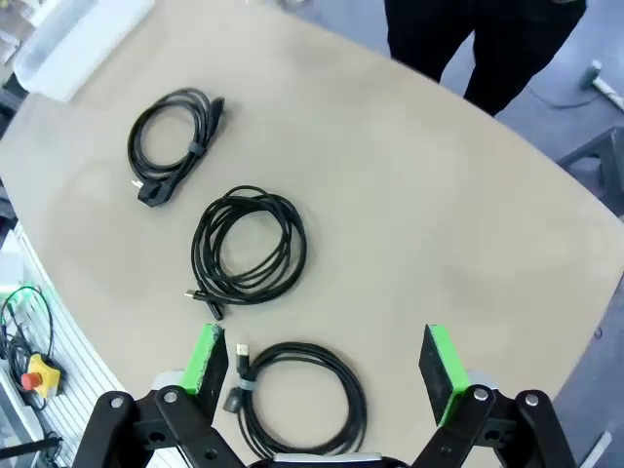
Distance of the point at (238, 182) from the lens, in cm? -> 44.9 cm
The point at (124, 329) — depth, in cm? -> 44.8 cm
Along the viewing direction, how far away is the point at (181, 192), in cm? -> 46.5 cm
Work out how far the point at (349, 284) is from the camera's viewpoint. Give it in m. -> 0.398 m
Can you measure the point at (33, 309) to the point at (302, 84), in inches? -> 32.7 in
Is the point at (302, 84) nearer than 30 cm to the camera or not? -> No
